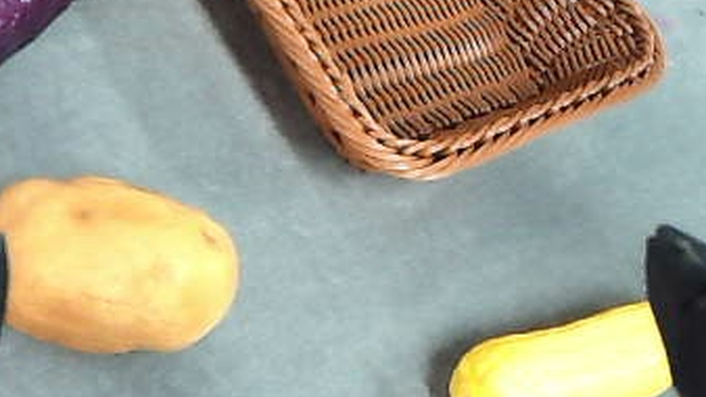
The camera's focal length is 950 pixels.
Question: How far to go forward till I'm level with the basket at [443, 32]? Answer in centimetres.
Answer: 36.8 cm

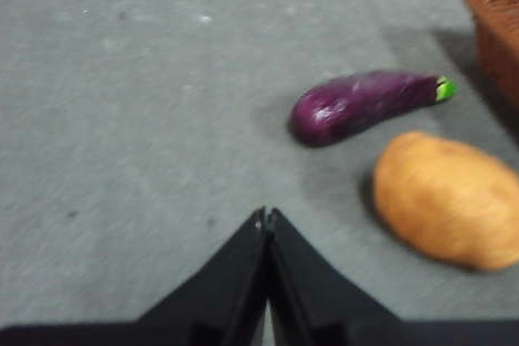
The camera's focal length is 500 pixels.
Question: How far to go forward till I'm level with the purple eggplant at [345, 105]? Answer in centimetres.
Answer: 20.4 cm

